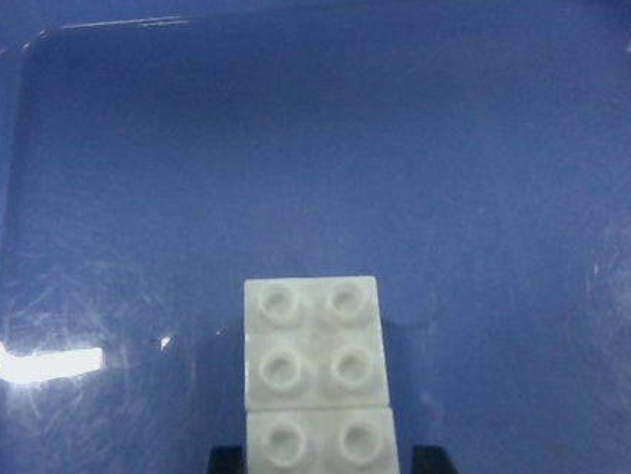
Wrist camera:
Depth of point (115, 392) from the viewer?
A: 28.4 cm B: 17.0 cm

B: 17.0 cm

Estimate the distance from the camera to point (231, 267).
A: 18.9 cm B: 9.0 cm C: 13.0 cm

A: 18.9 cm

Estimate the distance from the camera to point (245, 53).
A: 43.2 cm B: 23.0 cm

B: 23.0 cm

Find the depth of point (228, 53).
A: 14.3 cm B: 9.0 cm C: 23.0 cm

C: 23.0 cm

I want to know how far point (333, 135) is from the camera.
A: 50.8 cm B: 78.5 cm C: 32.9 cm D: 21.3 cm

D: 21.3 cm

